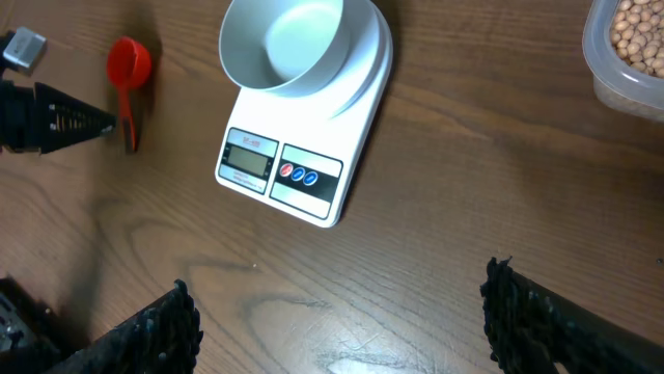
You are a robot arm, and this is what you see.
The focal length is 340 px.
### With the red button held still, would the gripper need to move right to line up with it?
Nope.

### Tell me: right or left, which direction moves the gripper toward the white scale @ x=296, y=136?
Left.

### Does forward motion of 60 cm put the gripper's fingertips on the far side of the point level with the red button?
Yep.

